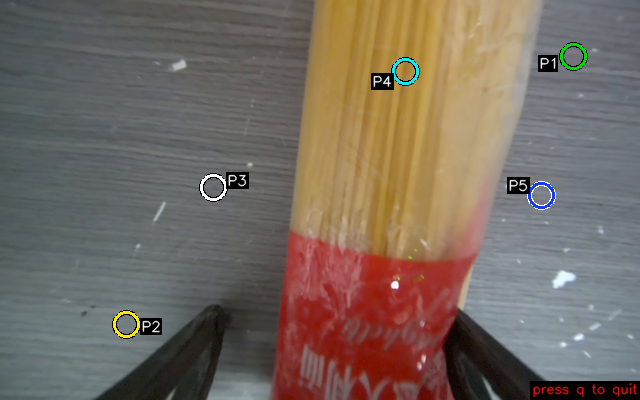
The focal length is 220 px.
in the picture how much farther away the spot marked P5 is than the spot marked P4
3.2cm
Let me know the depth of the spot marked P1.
9.0cm
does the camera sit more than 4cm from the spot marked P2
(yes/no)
Yes
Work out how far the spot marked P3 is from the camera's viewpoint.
8.7cm
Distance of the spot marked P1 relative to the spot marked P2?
20.5cm
